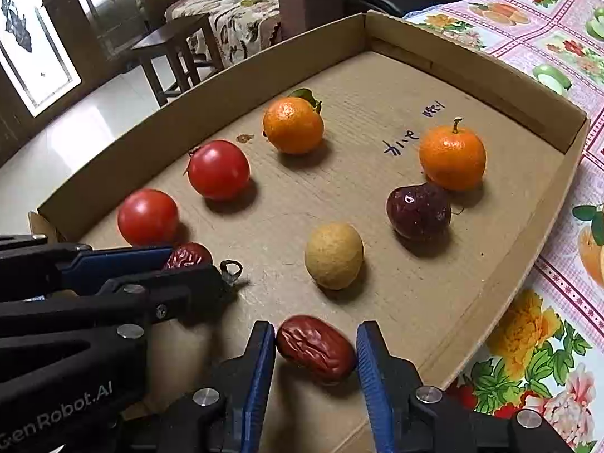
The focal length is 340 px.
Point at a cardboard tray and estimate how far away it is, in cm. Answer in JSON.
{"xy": [373, 69], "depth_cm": 25.1}
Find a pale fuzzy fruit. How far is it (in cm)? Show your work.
Position in the image: (332, 255)
Edge pixels: (334, 222), (334, 289)
Span in the image = 289 − 222 = 67 px
Actual span ≈ 2.7 cm
Depth = focal length × actual span ÷ span in the image = 340 × 2.7 ÷ 67 = 13.7 cm
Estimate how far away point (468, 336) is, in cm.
11.1
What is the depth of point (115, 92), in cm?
214.9
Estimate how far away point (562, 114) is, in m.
0.174
